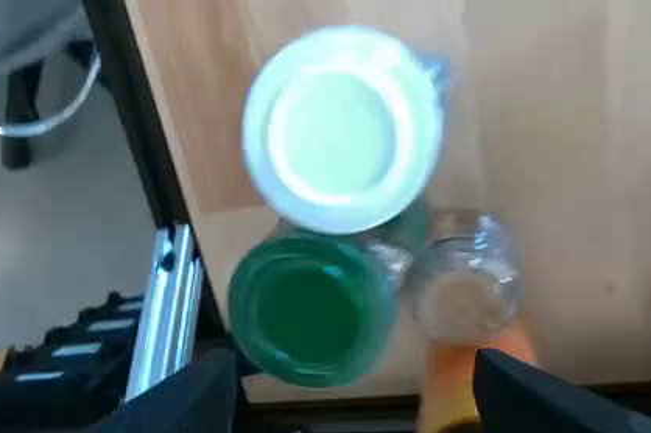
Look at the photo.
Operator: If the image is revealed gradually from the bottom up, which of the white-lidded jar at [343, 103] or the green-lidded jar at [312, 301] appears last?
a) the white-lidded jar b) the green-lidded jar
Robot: a
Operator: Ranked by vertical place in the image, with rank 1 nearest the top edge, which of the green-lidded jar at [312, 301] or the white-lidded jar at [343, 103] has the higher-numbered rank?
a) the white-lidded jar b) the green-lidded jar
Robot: b
